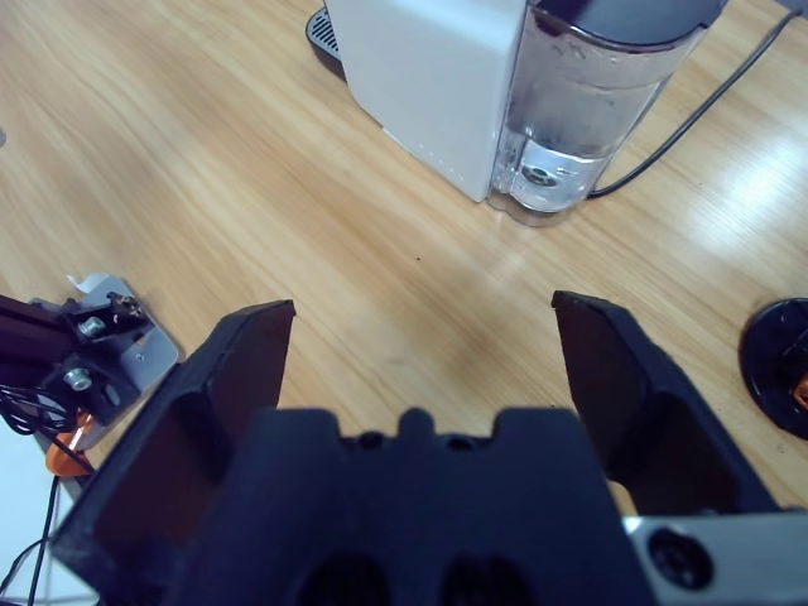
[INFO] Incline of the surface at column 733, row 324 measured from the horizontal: 0°
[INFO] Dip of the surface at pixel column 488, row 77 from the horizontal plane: 89°
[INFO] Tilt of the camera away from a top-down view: 19°
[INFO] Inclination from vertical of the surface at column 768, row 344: 82°
